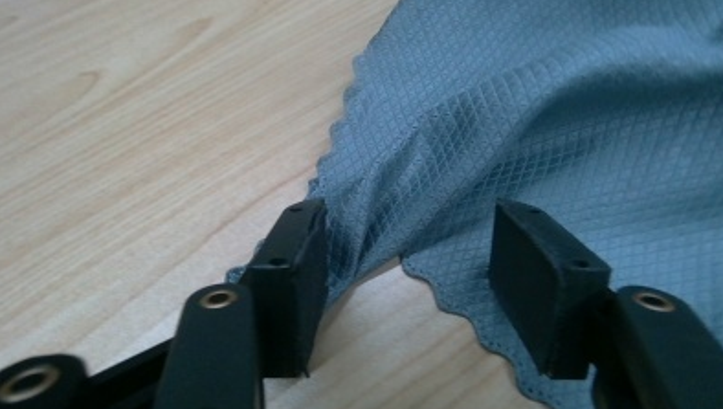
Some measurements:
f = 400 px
(1) What depth does the camera see the cloth at x=553, y=127 at in centimeters?
Solution: 9.9cm
(2) Which lies at a shorter distance from the camera: the surface at x=377, y=345 or the surface at x=111, y=55?
Solution: The surface at x=377, y=345
(3) How far does the camera sit from the surface at x=356, y=316 in centimeters?
Solution: 10.6cm
(4) Estimate depth: the surface at x=147, y=268. I need it in centimeters.
Solution: 11.8cm
